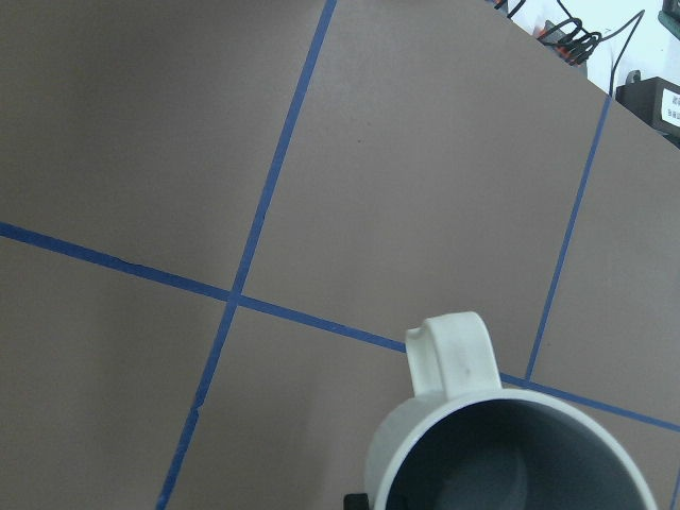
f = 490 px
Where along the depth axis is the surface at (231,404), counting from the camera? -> 45.6 cm
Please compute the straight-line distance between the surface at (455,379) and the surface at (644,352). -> 69.5 cm
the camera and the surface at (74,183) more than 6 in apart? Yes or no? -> Yes
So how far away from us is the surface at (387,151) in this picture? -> 51.4 cm
